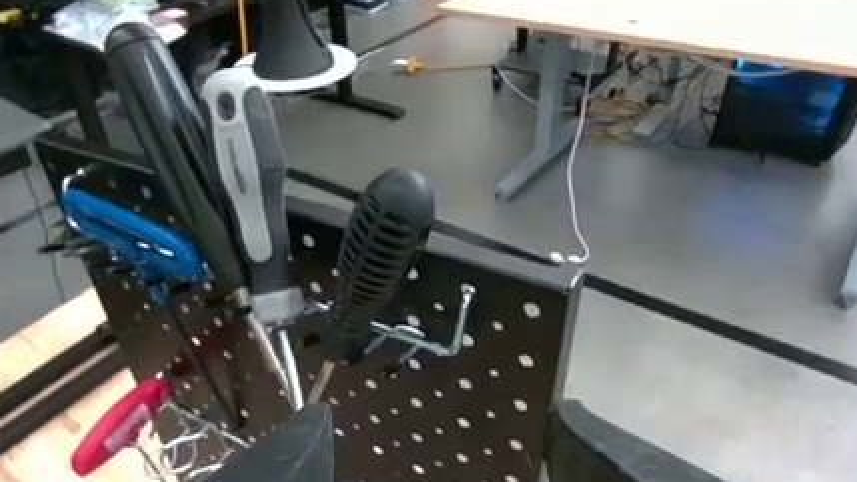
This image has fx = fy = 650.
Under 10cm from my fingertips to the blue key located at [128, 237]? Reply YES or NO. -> NO
